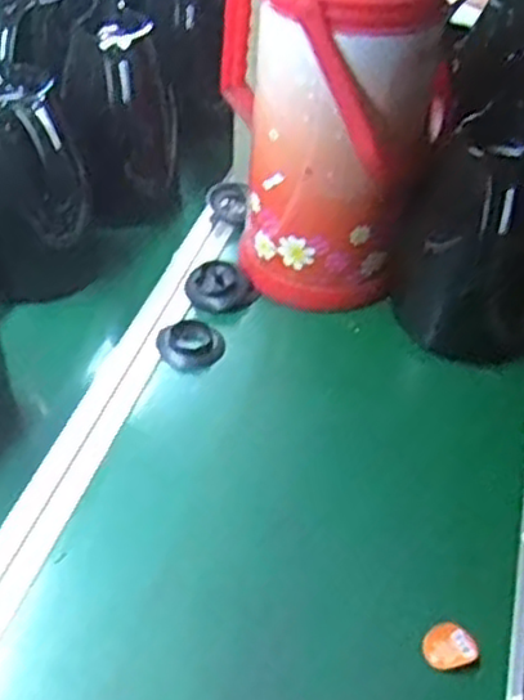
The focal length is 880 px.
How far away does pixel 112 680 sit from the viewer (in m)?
0.573

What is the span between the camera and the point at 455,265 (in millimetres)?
787

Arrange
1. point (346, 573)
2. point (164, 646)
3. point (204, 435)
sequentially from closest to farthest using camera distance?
point (164, 646) → point (346, 573) → point (204, 435)

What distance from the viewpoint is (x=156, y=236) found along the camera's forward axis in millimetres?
900

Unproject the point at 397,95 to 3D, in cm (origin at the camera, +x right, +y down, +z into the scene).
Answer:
(11.0, -20.8, 72.2)

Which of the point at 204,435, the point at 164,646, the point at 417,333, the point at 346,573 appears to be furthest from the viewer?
the point at 417,333

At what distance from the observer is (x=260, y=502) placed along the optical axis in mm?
703

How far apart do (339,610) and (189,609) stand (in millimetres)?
107

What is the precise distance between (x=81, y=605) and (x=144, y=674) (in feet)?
0.210

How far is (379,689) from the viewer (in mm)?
590

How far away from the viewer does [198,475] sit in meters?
0.710

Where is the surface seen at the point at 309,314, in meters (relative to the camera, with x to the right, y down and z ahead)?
(0.046, -0.034, 0.853)

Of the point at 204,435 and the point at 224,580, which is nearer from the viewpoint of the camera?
the point at 224,580

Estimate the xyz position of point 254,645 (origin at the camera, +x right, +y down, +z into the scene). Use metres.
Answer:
(-0.006, 0.202, 0.609)

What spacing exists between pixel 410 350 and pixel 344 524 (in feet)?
0.659

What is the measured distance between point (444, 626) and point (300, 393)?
0.819 ft

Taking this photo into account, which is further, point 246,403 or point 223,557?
point 246,403

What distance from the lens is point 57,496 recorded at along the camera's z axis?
0.681 meters

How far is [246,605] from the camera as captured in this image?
2.071 ft

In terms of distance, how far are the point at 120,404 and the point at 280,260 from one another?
21.0 cm

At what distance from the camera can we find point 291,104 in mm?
728

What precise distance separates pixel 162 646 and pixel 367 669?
13.8 centimetres

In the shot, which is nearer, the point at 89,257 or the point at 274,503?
the point at 274,503
